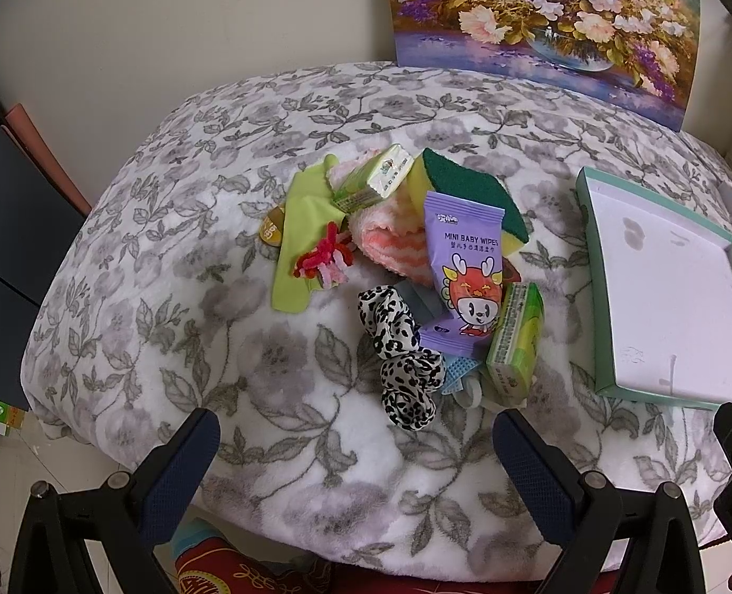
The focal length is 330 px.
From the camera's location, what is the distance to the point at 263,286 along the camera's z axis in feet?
0.899

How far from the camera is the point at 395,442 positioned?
201 millimetres

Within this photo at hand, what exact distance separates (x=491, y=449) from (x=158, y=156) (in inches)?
24.72

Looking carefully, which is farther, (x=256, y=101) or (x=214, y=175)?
(x=256, y=101)

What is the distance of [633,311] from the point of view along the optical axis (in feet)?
0.705

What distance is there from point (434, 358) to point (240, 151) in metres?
0.384

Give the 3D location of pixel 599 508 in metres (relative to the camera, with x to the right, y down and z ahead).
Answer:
(0.056, 0.048, 0.049)

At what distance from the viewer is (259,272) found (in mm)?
282

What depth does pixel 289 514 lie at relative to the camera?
0.596 ft

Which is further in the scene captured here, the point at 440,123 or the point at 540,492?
the point at 440,123

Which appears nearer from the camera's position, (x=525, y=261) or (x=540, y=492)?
(x=540, y=492)

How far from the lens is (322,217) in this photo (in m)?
0.282

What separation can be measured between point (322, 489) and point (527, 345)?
16.2 cm

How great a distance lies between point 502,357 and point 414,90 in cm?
42.7

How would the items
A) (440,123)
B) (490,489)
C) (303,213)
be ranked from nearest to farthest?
(490,489), (303,213), (440,123)

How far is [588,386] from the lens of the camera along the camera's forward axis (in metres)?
0.196

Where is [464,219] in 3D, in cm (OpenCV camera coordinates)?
(6.1, -4.8, 19.0)

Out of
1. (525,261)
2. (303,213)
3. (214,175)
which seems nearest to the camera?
(525,261)

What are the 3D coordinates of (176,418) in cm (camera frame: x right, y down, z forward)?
(-15.8, 10.0, 22.4)

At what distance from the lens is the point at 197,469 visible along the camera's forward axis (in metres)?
0.080

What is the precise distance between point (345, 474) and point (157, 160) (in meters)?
0.555

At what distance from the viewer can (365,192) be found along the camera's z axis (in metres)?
0.230

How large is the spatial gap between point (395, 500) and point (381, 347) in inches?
4.09
